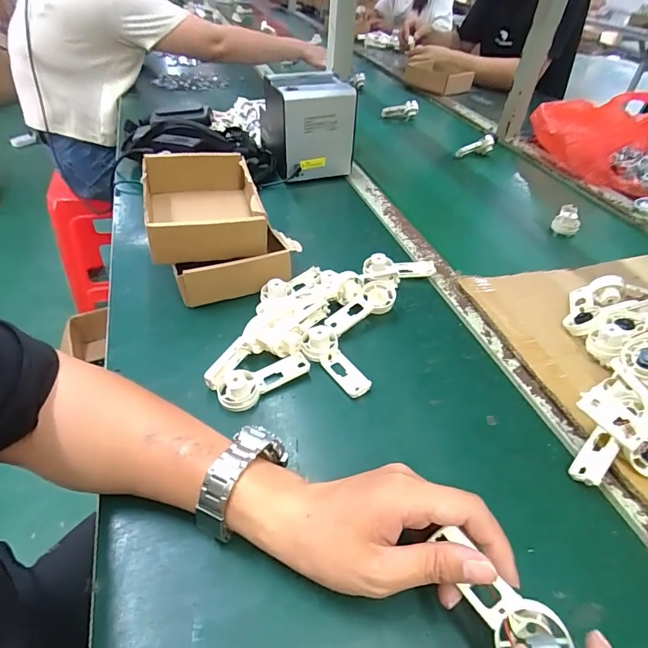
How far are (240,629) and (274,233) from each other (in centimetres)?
41.4

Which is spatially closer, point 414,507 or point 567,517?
point 414,507

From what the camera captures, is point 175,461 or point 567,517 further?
point 567,517

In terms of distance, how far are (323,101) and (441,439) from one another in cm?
55.1

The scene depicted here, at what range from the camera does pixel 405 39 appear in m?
1.48

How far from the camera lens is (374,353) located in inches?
17.83

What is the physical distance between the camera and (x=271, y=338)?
437 mm

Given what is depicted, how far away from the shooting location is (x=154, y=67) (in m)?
1.33

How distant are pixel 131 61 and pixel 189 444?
110.5cm

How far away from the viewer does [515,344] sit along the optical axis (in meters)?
0.46

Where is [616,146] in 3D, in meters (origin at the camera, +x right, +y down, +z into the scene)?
(0.580, -0.352, 0.831)

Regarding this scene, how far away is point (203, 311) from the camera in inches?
19.76

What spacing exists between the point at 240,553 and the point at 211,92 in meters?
1.19

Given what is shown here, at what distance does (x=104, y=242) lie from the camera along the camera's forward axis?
1.61 meters

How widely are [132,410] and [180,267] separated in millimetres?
197

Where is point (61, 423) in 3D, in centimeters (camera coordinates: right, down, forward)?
(-19.4, 7.3, 30.9)

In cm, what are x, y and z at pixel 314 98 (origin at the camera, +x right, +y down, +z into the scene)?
(-1.5, -35.6, 66.0)

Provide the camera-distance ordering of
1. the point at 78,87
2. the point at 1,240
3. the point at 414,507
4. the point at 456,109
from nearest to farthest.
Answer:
the point at 414,507 → the point at 78,87 → the point at 456,109 → the point at 1,240

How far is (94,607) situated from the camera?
0.29 meters

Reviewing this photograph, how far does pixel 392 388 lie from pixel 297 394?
0.10 meters

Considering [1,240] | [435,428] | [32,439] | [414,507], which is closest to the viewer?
[414,507]

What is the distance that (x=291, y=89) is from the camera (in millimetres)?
660

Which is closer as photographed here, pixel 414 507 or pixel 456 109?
pixel 414 507
